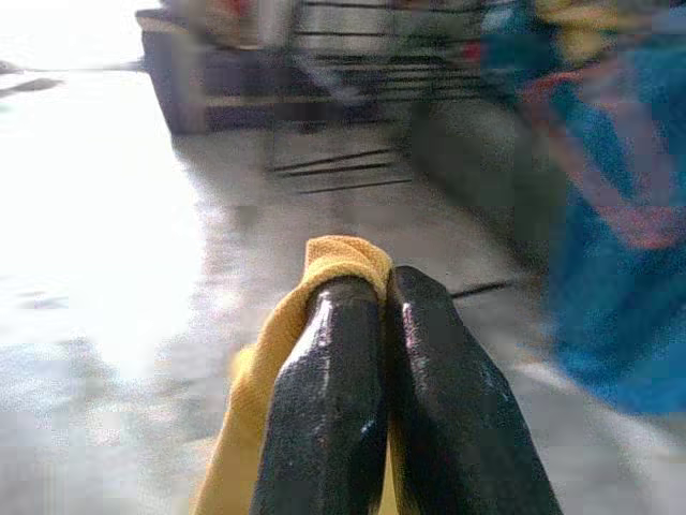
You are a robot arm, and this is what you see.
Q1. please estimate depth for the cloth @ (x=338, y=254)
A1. Approximately 3.7 inches.

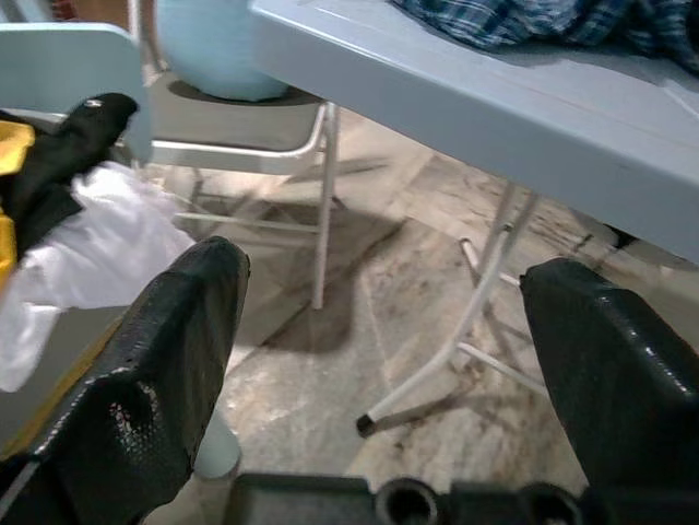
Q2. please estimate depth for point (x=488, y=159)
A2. Approximately 10.3 inches.

